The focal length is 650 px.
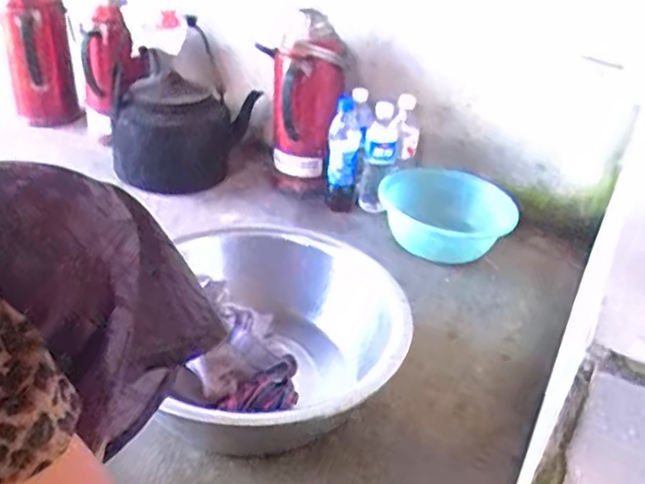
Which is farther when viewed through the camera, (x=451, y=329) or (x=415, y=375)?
(x=451, y=329)

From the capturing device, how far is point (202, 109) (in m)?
1.466

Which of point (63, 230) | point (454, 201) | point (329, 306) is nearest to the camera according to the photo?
point (63, 230)

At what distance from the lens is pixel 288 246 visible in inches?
42.43

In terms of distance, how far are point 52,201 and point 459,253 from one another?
3.146 ft

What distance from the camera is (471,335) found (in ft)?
3.577

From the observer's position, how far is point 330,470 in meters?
0.824

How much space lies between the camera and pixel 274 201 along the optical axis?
1.496 meters

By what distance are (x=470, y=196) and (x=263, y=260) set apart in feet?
1.611

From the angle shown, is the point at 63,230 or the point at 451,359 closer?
the point at 63,230

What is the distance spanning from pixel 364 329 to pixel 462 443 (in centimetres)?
22.0

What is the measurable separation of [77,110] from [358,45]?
765 mm

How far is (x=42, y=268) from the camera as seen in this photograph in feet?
1.200

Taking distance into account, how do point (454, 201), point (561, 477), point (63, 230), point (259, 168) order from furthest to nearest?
1. point (259, 168)
2. point (454, 201)
3. point (561, 477)
4. point (63, 230)

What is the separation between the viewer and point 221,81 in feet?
4.756

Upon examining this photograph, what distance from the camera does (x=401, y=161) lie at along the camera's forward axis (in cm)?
135.8

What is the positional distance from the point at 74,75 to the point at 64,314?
4.765ft

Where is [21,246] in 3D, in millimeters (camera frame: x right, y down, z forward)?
(-168, 3, 366)

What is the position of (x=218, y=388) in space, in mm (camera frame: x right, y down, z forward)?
(-130, 184, 820)

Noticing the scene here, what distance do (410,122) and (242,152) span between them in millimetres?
411

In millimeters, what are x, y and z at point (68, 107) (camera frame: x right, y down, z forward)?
(-645, -342, 1667)

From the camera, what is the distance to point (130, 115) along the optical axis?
1.424 metres

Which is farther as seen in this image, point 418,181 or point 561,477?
point 418,181
